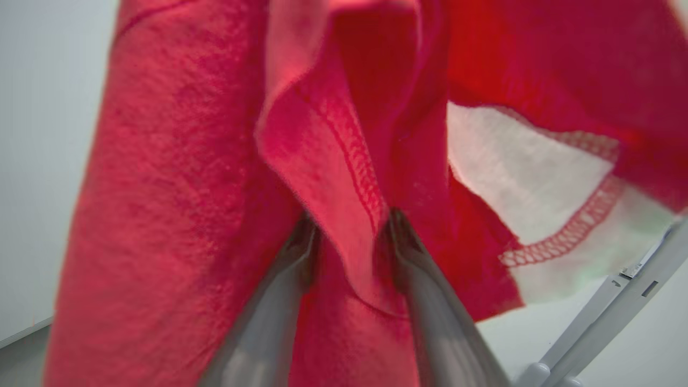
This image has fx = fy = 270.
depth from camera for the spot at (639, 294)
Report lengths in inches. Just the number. 17.0
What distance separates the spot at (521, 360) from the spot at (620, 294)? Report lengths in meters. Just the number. 0.215
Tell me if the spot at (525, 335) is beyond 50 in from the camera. No.
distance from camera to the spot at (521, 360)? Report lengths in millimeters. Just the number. 501
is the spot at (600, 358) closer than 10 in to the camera No.
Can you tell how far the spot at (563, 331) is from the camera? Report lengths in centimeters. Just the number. 48.5
